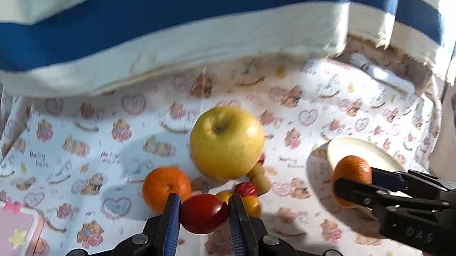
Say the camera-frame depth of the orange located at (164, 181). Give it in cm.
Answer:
That's 19.9 cm.
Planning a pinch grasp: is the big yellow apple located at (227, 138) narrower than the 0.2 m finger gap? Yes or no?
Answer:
yes
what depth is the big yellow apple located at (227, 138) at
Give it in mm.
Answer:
It's about 212 mm away.
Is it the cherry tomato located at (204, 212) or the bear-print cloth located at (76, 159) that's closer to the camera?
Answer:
The cherry tomato, I think.
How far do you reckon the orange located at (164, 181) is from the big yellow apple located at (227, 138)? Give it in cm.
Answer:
Best guess: 7.6 cm.
